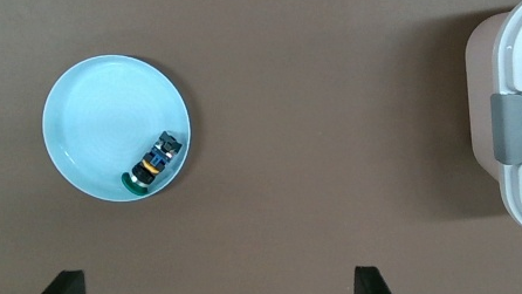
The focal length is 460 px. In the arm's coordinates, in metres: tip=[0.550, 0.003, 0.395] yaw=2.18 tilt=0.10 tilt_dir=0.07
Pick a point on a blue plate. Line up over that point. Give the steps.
Blue plate: pixel (111, 104)
Going straight down, the gripper lands at: (261, 97)
Offset right in the image ≈ -0.187 m
Offset up in the image ≈ -0.006 m
Image right, in the arm's axes = (cos(yaw), sin(yaw)) = (cos(2.18), sin(2.18)) = (-0.572, 0.820)
Image up, in the arm's axes = (-sin(yaw), cos(yaw)) = (-0.820, -0.572)
Move = offset right × image right + offset up × image up = -0.187 × (-0.572, 0.820) + (-0.006) × (-0.820, -0.572) = (0.112, -0.150) m
New position = tip + move = (0.550, 0.003) + (0.112, -0.150) = (0.662, -0.147) m
Length of the move = √(0.112² + (-0.150)²) = 0.187 m
Lined up before moving (within 0.02 m)? 0.187 ≥ 0.02, so no
